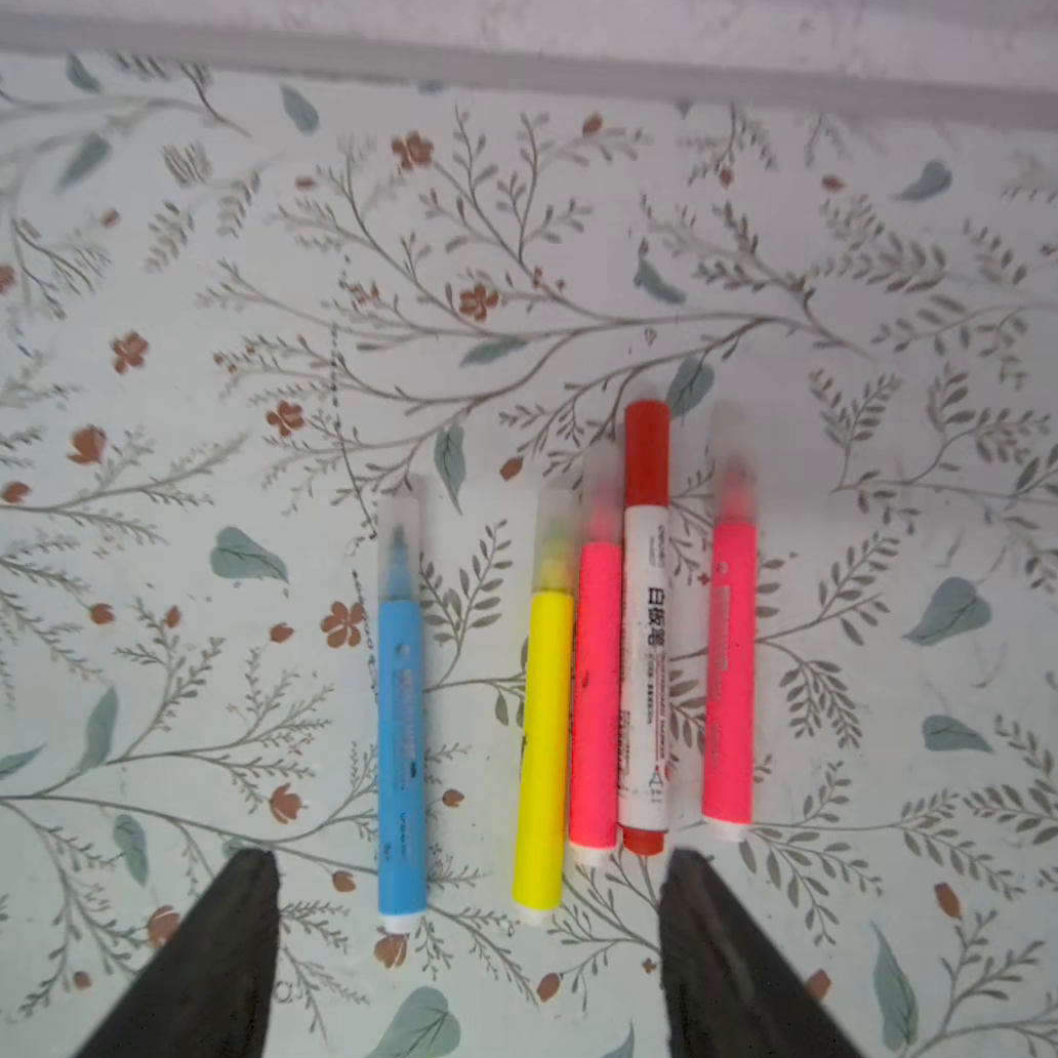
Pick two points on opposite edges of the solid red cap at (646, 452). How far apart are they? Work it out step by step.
Real size: about 3.8 cm
Opposite edges: (646, 506), (648, 399)
Apparent size = sqrt((648 - 646)^2 + (506 - 399)^2) = 107 px
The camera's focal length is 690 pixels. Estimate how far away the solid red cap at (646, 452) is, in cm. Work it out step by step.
Distance = focal length * real size / apparent size = 690 * 3.8 / 107 = 24.5 cm
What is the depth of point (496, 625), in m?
0.251
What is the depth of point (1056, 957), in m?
0.216
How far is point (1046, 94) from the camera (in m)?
0.301
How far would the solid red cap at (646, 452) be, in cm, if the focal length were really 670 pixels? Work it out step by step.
Distance = focal length * real size / apparent size = 670 * 3.8 / 107 = 23.8 cm
